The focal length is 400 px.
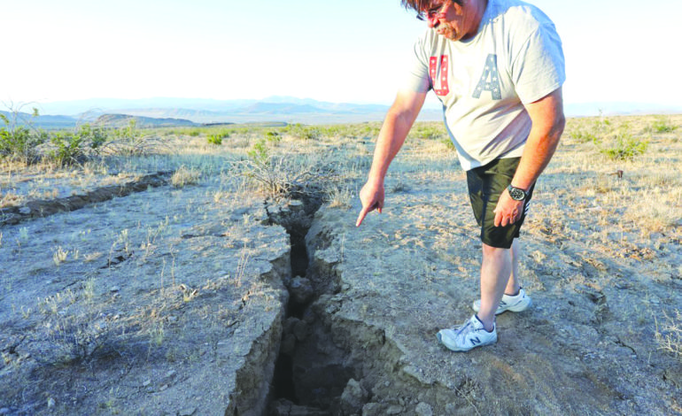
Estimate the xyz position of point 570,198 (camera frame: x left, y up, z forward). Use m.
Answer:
(-3.00, 0.12, 5.25)

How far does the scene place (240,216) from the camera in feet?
14.4

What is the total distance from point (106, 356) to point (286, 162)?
3893 millimetres

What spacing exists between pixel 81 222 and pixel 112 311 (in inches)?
87.5

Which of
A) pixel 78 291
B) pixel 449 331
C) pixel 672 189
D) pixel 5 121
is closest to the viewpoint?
pixel 449 331

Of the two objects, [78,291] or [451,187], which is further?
[451,187]

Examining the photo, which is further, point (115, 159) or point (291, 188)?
point (115, 159)

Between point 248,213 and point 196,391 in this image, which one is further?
point 248,213

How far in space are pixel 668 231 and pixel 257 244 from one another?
157 inches

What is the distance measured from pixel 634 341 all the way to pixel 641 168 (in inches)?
242

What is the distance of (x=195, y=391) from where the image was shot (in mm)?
1845

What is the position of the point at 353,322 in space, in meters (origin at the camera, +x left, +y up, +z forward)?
(-0.08, -0.72, 2.54)

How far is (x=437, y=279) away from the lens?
9.86ft

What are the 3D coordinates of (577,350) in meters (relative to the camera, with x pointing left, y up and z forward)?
(-1.30, -0.79, 2.21)

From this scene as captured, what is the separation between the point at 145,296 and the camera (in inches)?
103

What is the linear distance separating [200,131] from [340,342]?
75.6 feet

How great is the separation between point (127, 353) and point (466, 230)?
10.2ft

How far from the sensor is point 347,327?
8.41ft

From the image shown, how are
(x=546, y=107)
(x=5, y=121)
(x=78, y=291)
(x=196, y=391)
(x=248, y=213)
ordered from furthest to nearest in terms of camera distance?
1. (x=5, y=121)
2. (x=248, y=213)
3. (x=78, y=291)
4. (x=196, y=391)
5. (x=546, y=107)

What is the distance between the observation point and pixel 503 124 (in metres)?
1.77

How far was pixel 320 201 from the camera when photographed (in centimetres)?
529

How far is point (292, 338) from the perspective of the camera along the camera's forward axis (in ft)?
8.66

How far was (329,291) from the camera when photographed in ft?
9.91
